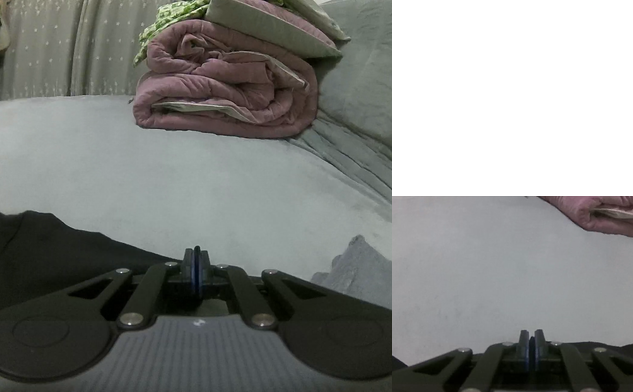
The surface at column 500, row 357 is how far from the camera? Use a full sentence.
Relative to the camera, the surface at column 500, row 357 sits at a depth of 0.087 m.
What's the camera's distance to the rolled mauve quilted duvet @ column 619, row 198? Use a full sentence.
The camera sees the rolled mauve quilted duvet @ column 619, row 198 at a depth of 0.430 m.
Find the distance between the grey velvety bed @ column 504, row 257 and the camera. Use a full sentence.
Measured from the camera, the grey velvety bed @ column 504, row 257 is 0.276 m away.
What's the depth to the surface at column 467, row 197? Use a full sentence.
In this image, the depth of the surface at column 467, row 197 is roughly 0.639 m.
